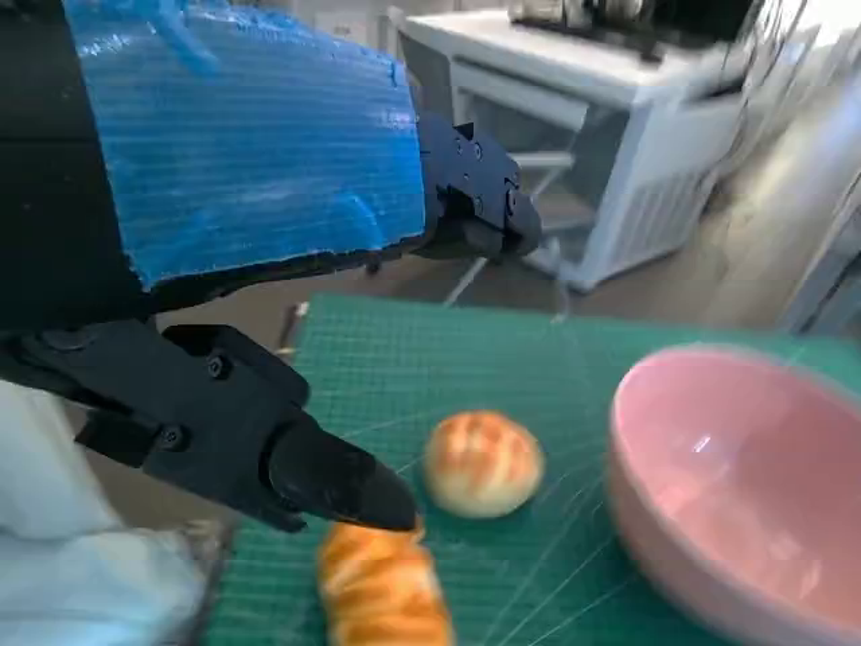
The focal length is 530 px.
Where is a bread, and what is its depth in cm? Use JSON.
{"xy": [482, 458], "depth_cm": 33.4}
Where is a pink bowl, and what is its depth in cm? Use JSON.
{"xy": [736, 450], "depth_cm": 38.1}
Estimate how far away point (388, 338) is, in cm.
48.6
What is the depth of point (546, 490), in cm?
37.7
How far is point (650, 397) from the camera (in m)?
0.369
